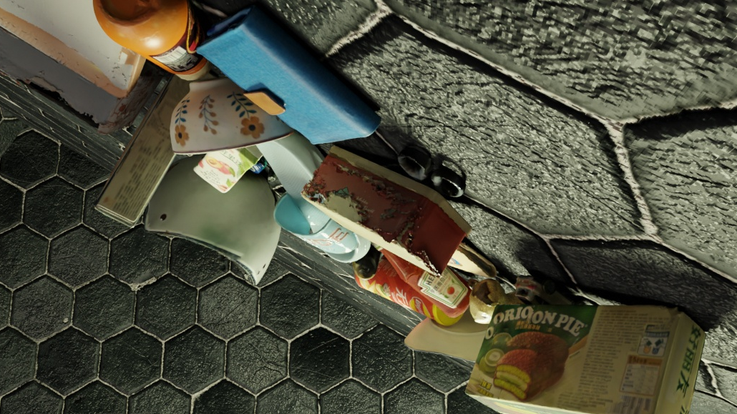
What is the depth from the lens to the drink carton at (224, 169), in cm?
84.7
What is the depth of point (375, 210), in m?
0.628
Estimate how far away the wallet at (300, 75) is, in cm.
53.7
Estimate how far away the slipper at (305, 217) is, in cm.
80.0
